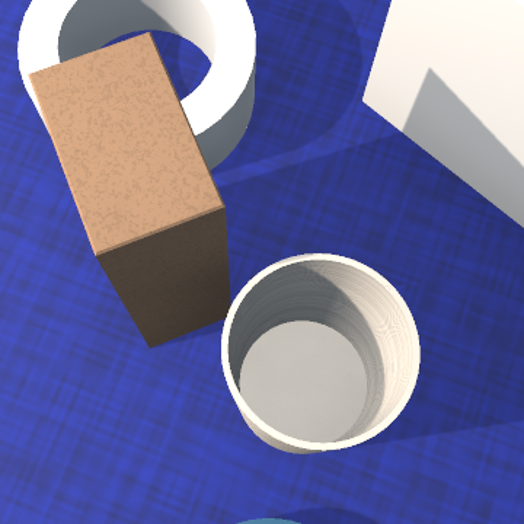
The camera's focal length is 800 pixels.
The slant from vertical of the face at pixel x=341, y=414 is 90°.
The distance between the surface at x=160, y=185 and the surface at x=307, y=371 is 0.16 meters.
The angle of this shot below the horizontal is 73°.
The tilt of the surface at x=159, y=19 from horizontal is 90°.
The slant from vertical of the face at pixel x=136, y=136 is 90°.
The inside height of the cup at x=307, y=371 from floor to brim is 0.09 meters.
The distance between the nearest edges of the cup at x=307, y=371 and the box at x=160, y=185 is 0.01 meters.
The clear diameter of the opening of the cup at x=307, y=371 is 0.07 meters.
